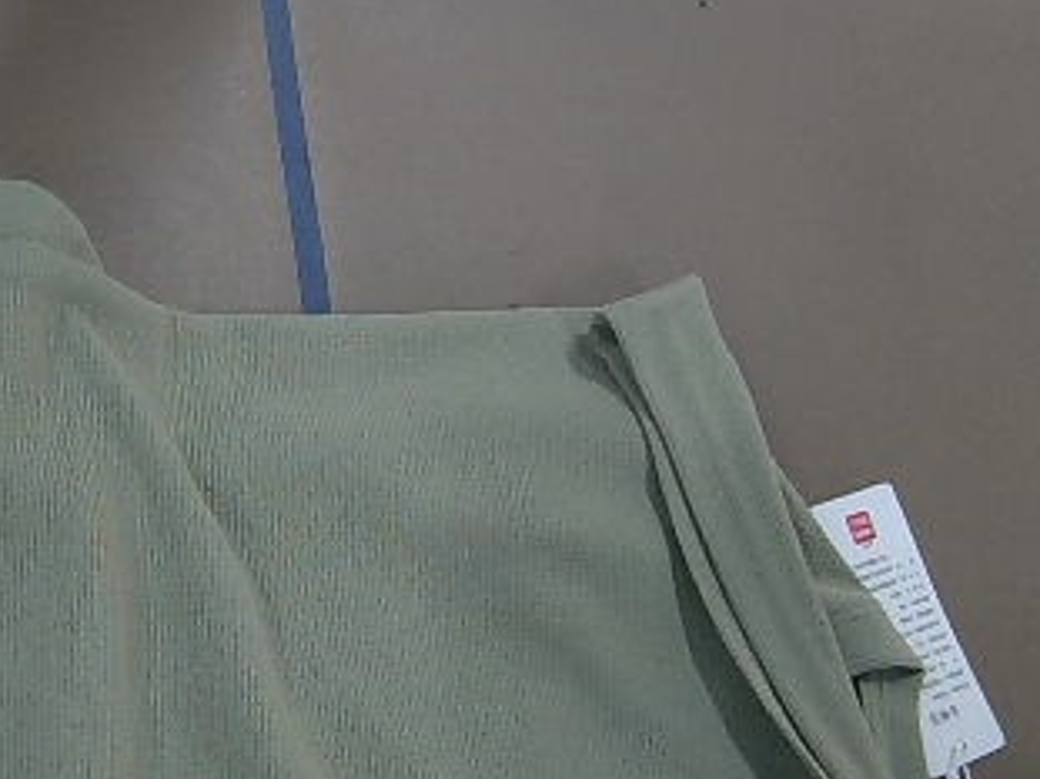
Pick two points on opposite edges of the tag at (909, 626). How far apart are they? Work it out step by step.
True span ≈ 9.9 cm
Endpoints: (852, 496), (969, 759)
Span in the image = √((969 − 852)² + (759 − 496)²) = 288 px
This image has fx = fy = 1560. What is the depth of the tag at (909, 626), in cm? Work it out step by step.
Distance = focal length × true span / span in the image = 1560 × 9.9 / 288 = 53.6 cm
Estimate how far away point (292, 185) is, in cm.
52.7
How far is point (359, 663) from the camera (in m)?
0.468
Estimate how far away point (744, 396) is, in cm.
54.9
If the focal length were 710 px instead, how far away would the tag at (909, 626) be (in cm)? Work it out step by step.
Distance = focal length × true span / span in the image = 710 × 9.9 / 288 = 24.4 cm
